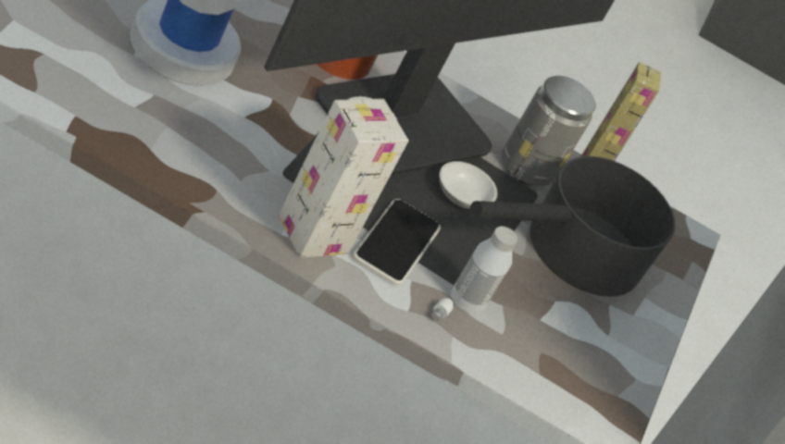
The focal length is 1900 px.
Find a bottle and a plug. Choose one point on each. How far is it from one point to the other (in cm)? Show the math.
Bottle: at (484, 271), depth ~ 231.9 cm
Plug: at (442, 309), depth ~ 232.6 cm
Difference across the image ~ 7.0 cm
Depth difference = 232.6 - 231.9 = 0.7 cm
Total distance = sqrt(difference across the image**2 + depth difference**2) = sqrt(7.0**2 + 0.7**2) = 7.0 cm
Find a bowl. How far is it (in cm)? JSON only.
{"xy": [466, 184], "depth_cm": 253.9}
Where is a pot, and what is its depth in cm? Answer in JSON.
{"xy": [604, 209], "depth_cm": 259.8}
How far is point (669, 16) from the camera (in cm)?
430.0
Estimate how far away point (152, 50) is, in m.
2.44
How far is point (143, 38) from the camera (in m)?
2.45
